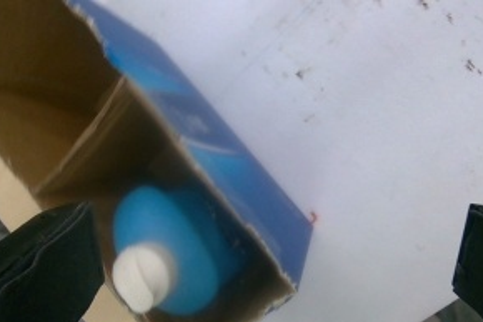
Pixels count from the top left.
Distance of the white cap at (144,271) relative to the blue bottle at (179,244)? Measure in cm. Number only. 2.8
gripper aperture needed for the white cap at (144,271)? Measure in cm. Number only. 3.0
The box at (80,95) or the white cap at (144,271), farther from camera? box
From this photo, how wide is the blue bottle at (179,244)? Measure in cm. Number only. 8.4
